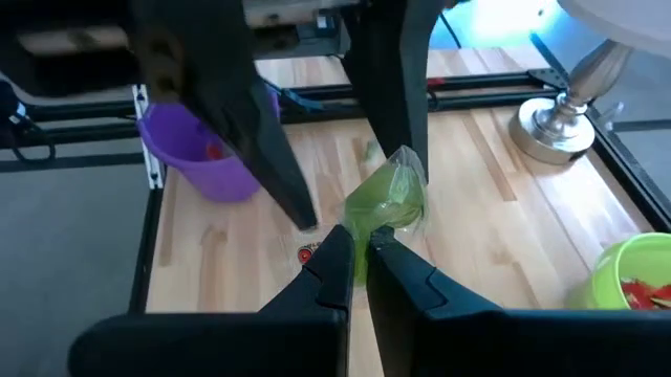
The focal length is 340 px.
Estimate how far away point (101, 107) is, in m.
0.574
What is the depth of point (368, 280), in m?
0.097
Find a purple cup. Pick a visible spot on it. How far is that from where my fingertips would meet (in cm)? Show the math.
Where the fingertips would meet: at (366, 245), depth ~ 10.9 cm
Purple cup: at (175, 135), depth ~ 46.6 cm
Forward = object depth - fingertip depth = 46.6 - 10.9 = 35.7 cm
Right of the fingertips ~ -22.6 cm
Down from the fingertips ~ -8.9 cm
Distance = sqrt(forward**2 + right**2 + down**2) = sqrt(35.7**2 + (-22.6)**2 + (-8.9)**2) = 43.2 cm
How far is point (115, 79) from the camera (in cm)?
12.4
